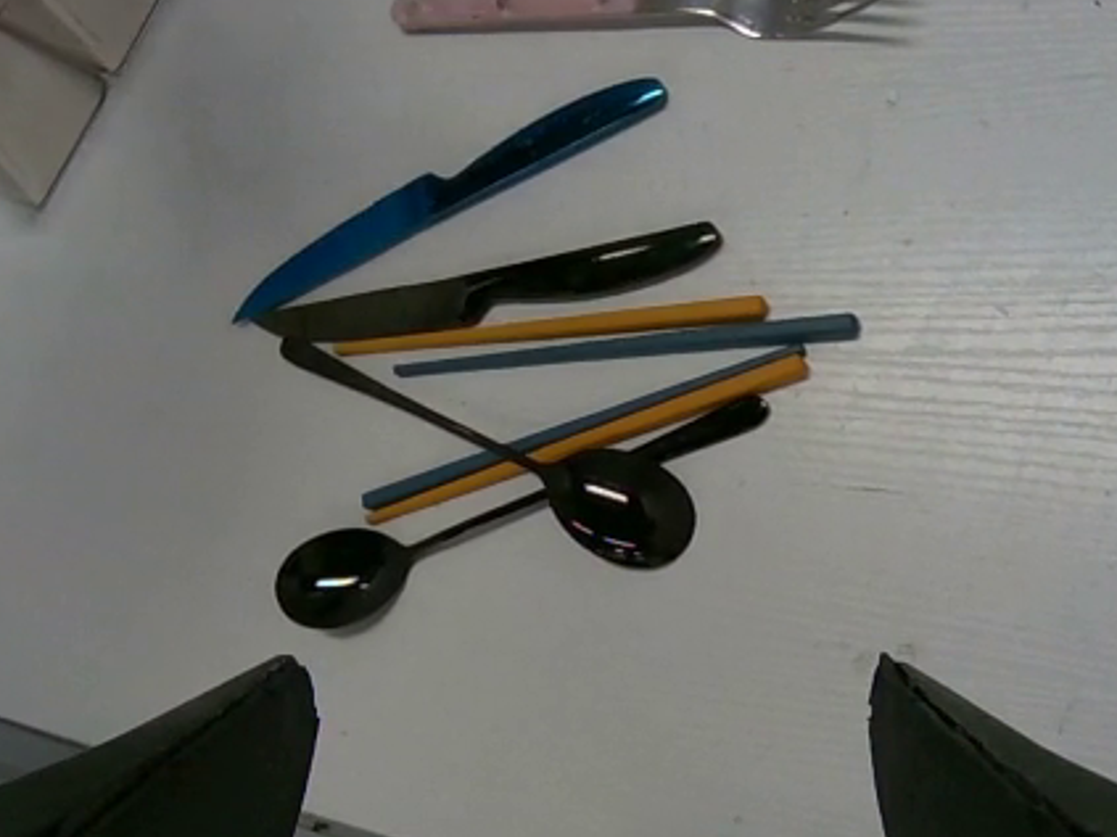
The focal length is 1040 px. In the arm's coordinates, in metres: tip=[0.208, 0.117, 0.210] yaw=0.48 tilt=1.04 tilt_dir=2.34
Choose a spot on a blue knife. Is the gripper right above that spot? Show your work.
Blue knife: pixel (571, 128)
Where the gripper would land: (893, 668)
Offset right in the picture ≈ -0.114 m
Offset up in the picture ≈ 0.201 m
Picture right, in the arm's axes = (cos(yaw), sin(yaw)) = (cos(0.48), sin(0.48)) = (0.887, 0.462)
Picture up, in the arm's axes = (-sin(yaw), cos(yaw)) = (-0.462, 0.887)
Move = offset right × picture right + offset up × picture up = -0.114 × (0.887, 0.462) + 0.201 × (-0.462, 0.887) = (-0.194, 0.126) m
Target = tip + move = (0.208, 0.117) + (-0.194, 0.126) = (0.014, 0.243) m
Distance to move = √((-0.194)² + 0.126²) = 0.231 m
Lined up (within 0.02 m)? 0.231 ≥ 0.02, so no
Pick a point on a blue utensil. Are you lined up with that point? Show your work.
Blue utensil: pixel (841, 326)
Where the gripper would land: (893, 668)
Offset right in the picture ≈ -0.014 m
Offset up in the picture ≈ 0.112 m
Picture right, in the arm's axes = (cos(yaw), sin(yaw)) = (cos(0.48), sin(0.48)) = (0.887, 0.462)
Picture up, in the arm's axes = (-sin(yaw), cos(yaw)) = (-0.462, 0.887)
Move = offset right × picture right + offset up × picture up = -0.014 × (0.887, 0.462) + 0.112 × (-0.462, 0.887) = (-0.064, 0.093) m
Target = tip + move = (0.208, 0.117) + (-0.064, 0.093) = (0.144, 0.210) m
Distance to move = √((-0.064)² + 0.093²) = 0.113 m
Lined up (within 0.02 m)? 0.113 ≥ 0.02, so no
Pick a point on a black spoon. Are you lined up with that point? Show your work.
Black spoon: pixel (336, 582)
Where the gripper would land: (893, 668)
Offset right in the picture ≈ -0.212 m
Offset up in the picture ≈ 0.033 m
Picture right, in the arm's axes = (cos(yaw), sin(yaw)) = (cos(0.48), sin(0.48)) = (0.887, 0.462)
Picture up, in the arm's axes = (-sin(yaw), cos(yaw)) = (-0.462, 0.887)
Move = offset right × picture right + offset up × picture up = -0.212 × (0.887, 0.462) + 0.033 × (-0.462, 0.887) = (-0.203, -0.069) m
Target = tip + move = (0.208, 0.117) + (-0.203, -0.069) = (0.005, 0.048) m
Distance to move = √((-0.203)² + (-0.069)²) = 0.214 m
Lined up (within 0.02 m)? 0.214 ≥ 0.02, so no
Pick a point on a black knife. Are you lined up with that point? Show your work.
Black knife: pixel (624, 265)
Where the gripper would land: (893, 668)
Offset right in the picture ≈ -0.092 m
Offset up in the picture ≈ 0.145 m
Picture right, in the arm's axes = (cos(yaw), sin(yaw)) = (cos(0.48), sin(0.48)) = (0.887, 0.462)
Picture up, in the arm's axes = (-sin(yaw), cos(yaw)) = (-0.462, 0.887)
Move = offset right × picture right + offset up × picture up = -0.092 × (0.887, 0.462) + 0.145 × (-0.462, 0.887) = (-0.149, 0.086) m
Target = tip + move = (0.208, 0.117) + (-0.149, 0.086) = (0.059, 0.203) m
Distance to move = √((-0.149)² + 0.086²) = 0.172 m
Lined up (within 0.02 m)? 0.172 ≥ 0.02, so no
